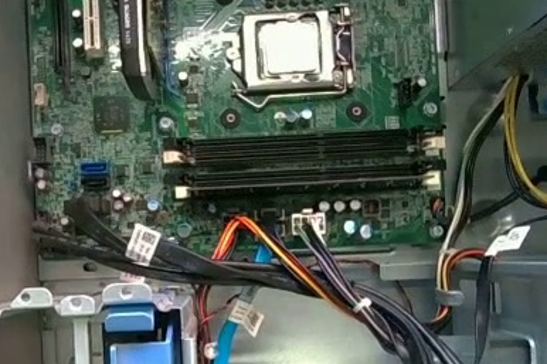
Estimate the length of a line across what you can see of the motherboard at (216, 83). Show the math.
Physical size ~ 24.4 cm
Endpoints: (31, 83), (438, 83)
Size in pixels = 438 - 31 = 407 px
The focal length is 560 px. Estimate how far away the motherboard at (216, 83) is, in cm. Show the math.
Depth = focal length * physical size / size in pixels = 560 * 24.4 / 407 = 33.6 cm
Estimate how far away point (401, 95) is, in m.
0.324
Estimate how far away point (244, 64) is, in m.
0.332
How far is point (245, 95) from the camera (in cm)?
33.4
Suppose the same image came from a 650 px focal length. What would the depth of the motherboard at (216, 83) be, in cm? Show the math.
Depth = focal length * physical size / size in pixels = 650 * 24.4 / 407 = 39.0 cm
